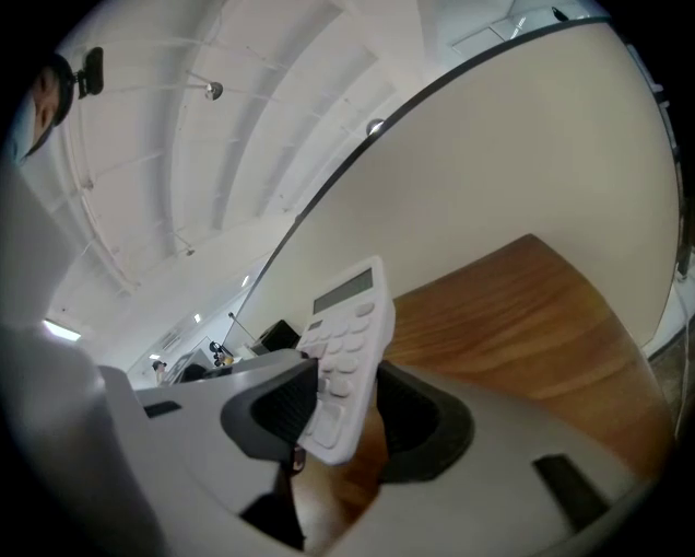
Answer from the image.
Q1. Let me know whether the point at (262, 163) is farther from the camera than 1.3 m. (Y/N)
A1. Y

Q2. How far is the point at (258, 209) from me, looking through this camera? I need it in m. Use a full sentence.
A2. The estimated depth of the point at (258, 209) from the camera is 4.1 m.

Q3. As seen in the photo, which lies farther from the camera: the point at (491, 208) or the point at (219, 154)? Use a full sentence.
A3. Depth comparison of the point at (491, 208) and the point at (219, 154): the farther is the point at (219, 154).

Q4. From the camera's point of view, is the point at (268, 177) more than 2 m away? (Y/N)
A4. Y

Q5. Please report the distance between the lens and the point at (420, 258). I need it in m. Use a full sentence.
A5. Looking through the camera, the point at (420, 258) is about 0.3 m away.

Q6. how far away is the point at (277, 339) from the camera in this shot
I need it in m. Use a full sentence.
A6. The camera is separated from the point at (277, 339) by 0.5 m.

